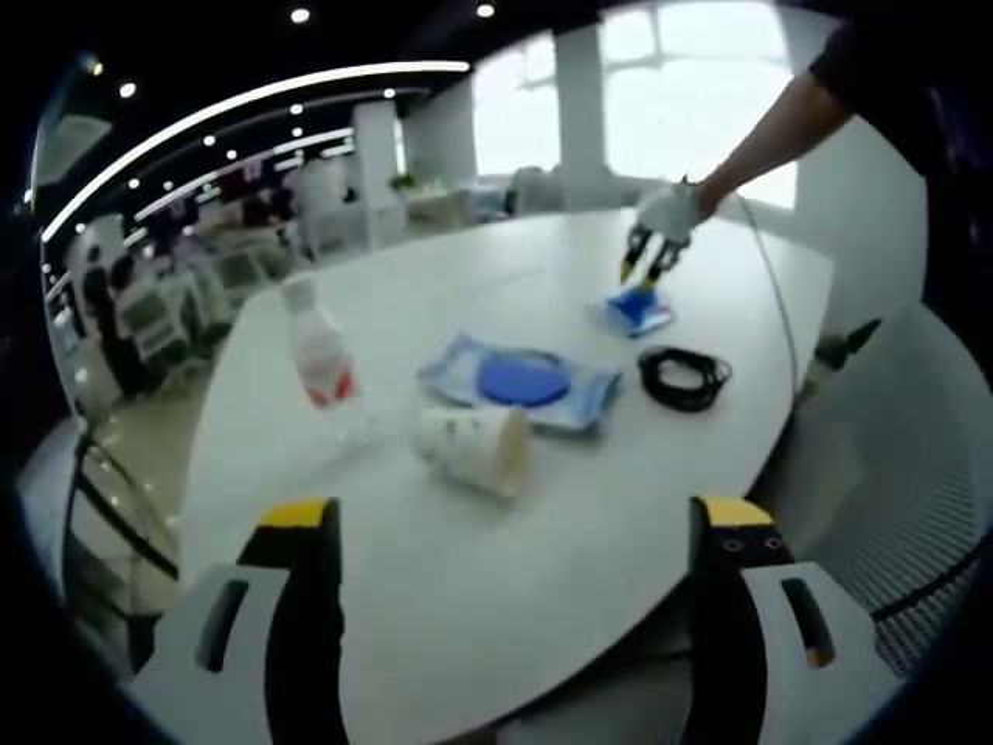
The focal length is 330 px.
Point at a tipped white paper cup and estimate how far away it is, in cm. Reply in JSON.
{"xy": [474, 447], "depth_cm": 23.2}
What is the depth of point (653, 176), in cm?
229.3
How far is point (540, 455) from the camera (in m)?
0.291
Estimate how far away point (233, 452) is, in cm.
28.8
